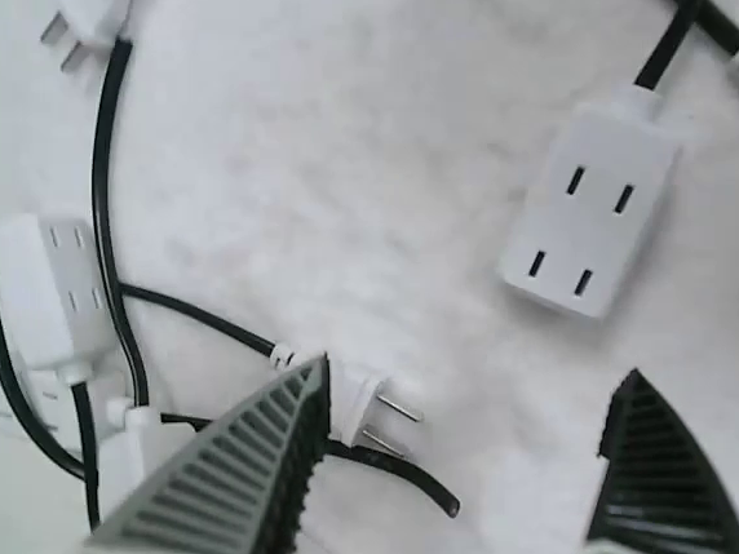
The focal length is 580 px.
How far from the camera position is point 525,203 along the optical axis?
16.5cm

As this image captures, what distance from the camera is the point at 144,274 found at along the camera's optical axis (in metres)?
0.216

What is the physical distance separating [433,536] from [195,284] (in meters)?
0.118

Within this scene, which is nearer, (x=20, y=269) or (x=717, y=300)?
(x=717, y=300)

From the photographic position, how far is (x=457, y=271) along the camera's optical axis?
17.5 centimetres

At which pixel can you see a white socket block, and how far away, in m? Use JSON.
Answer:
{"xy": [591, 211], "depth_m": 0.149}

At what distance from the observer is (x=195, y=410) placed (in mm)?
219

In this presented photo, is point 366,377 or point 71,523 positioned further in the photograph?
point 71,523

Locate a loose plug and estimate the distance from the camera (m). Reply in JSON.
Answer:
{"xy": [353, 403], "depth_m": 0.184}

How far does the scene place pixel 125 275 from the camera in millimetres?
219

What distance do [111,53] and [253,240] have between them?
3.26 inches

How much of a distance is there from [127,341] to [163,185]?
0.197 ft

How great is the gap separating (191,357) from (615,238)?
0.149 metres

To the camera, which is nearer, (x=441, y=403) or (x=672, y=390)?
(x=672, y=390)

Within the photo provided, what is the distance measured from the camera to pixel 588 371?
0.167 meters

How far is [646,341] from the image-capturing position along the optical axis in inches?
6.31

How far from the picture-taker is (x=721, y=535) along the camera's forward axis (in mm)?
85

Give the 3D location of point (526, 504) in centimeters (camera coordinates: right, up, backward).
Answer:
(4.8, -6.9, -18.0)

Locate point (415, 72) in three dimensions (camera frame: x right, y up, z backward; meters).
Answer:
(0.013, 0.059, -0.169)
